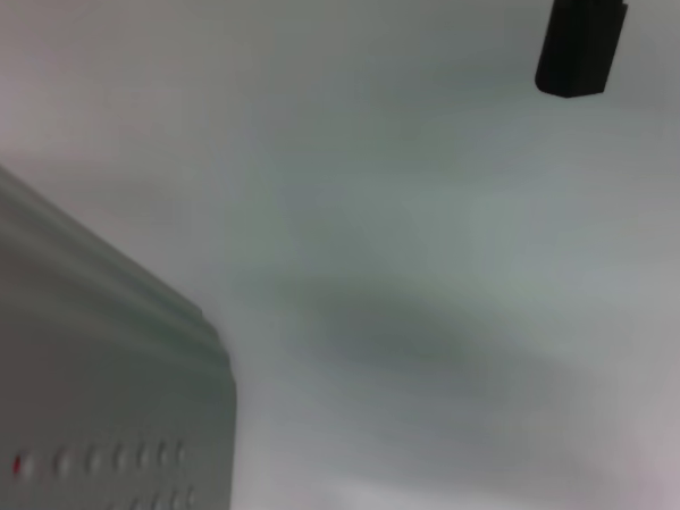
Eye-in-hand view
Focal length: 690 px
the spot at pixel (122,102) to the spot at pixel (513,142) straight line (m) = 0.133
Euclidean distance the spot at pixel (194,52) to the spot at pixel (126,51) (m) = 0.025
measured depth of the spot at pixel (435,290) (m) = 0.212
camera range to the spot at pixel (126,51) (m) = 0.246
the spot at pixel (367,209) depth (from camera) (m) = 0.221
